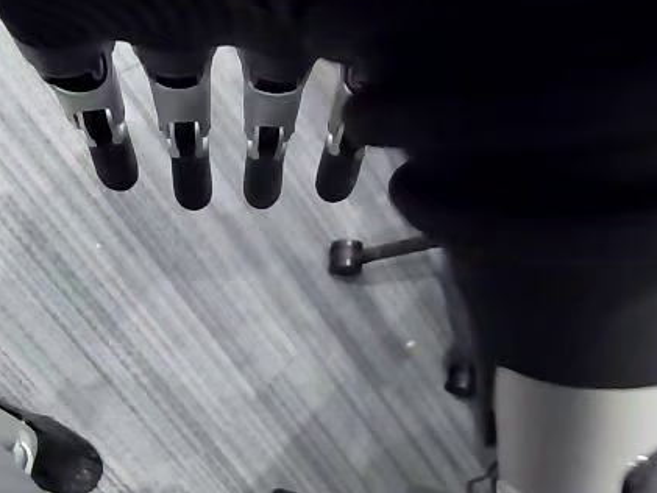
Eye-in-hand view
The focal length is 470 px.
**Question:** Please give distance of point (334, 423) from point (412, 437). Answer in m. Tell me briefly.
**Answer:** Estimated: 0.163 meters.

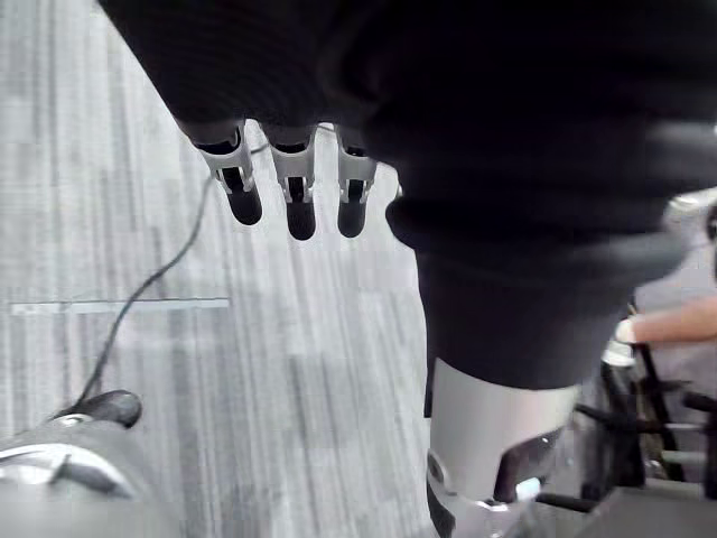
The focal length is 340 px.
**Question:** Please give distance of point (183, 302) from point (314, 458). Answer in m. Tell me briefly.
**Answer:** Estimated: 0.399 meters.

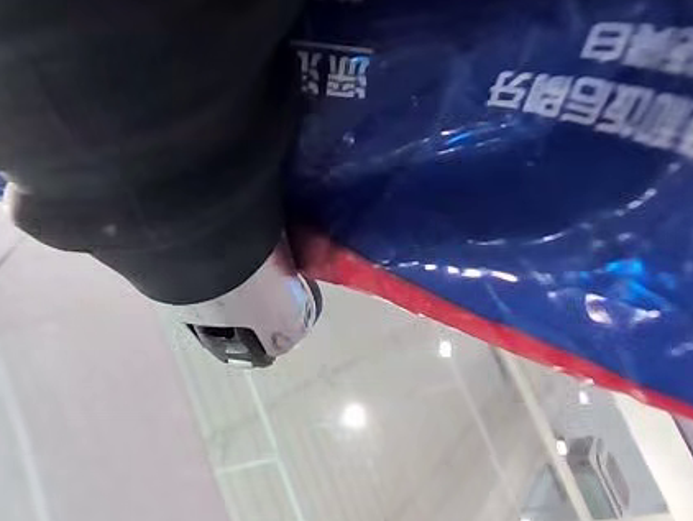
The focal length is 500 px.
**Question:** Please give distance of point (485, 245) from point (224, 28). Answer in m. Tell me briefly.
**Answer:** Estimated: 0.052 meters.

